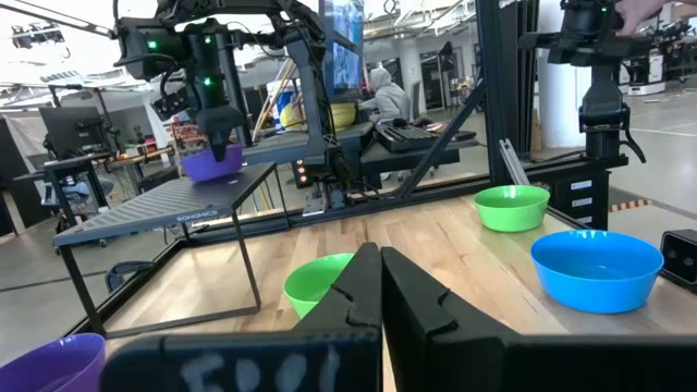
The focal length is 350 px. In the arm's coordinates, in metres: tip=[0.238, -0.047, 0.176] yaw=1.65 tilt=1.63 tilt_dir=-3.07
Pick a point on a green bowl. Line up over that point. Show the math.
Green bowl: pixel (310, 279)
Where the gripper would land: below the picture
Offset right in the picture ≈ -0.097 m
Offset up in the picture ≈ 0.319 m
Picture right, in the arm's axes = (cos(yaw), sin(yaw)) = (cos(1.65), sin(1.65)) = (-0.079, 0.997)
Picture up, in the arm's axes = (-sin(yaw), cos(yaw)) = (-0.997, -0.079)
Move = offset right * picture right + offset up * picture up = -0.097 * (-0.079, 0.997) + 0.319 * (-0.997, -0.079) = (-0.310, -0.122) m
New position = tip + move = (0.238, -0.047) + (-0.310, -0.122) = (-0.072, -0.169) m
Distance to move = sqrt((-0.310)^2 + (-0.122)^2) = 0.333 m
Lined up before the move (within 0.02 m)? 0.333 >= 0.02, so no
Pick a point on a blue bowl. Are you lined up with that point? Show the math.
Blue bowl: pixel (599, 266)
Where the gripper would land: below the picture
Offset right in the picture ≈ 0.247 m
Offset up in the picture ≈ 0.269 m
Picture right, in the arm's axes = (cos(yaw), sin(yaw)) = (cos(1.65), sin(1.65)) = (-0.079, 0.997)
Picture up, in the arm's axes = (-sin(yaw), cos(yaw)) = (-0.997, -0.079)
Move = offset right * picture right + offset up * picture up = 0.247 * (-0.079, 0.997) + 0.269 * (-0.997, -0.079) = (-0.288, 0.225) m
New position = tip + move = (0.238, -0.047) + (-0.288, 0.225) = (-0.050, 0.178) m
Distance to move = sqrt((-0.288)^2 + 0.225^2) = 0.365 m
Lined up (within 0.02 m)? 0.365 >= 0.02, so no
